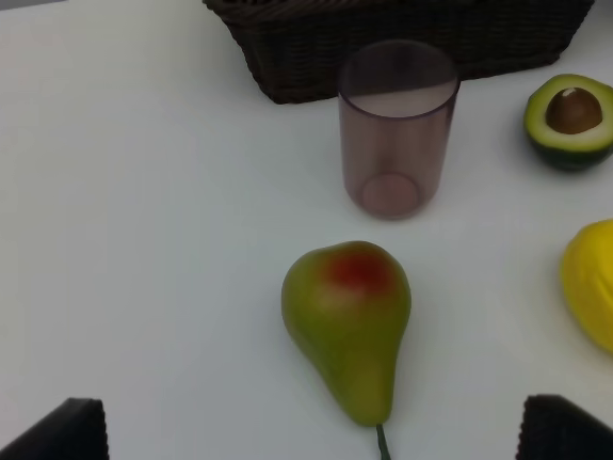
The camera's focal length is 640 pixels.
Q: What's the depth to the pear at pixel (x=350, y=326)? Answer in centimetres. Just the number.
A: 33.3
Q: In this wrist-cam shot, is the pear at pixel (x=350, y=326) on the left or the right side of the fingers?
A: right
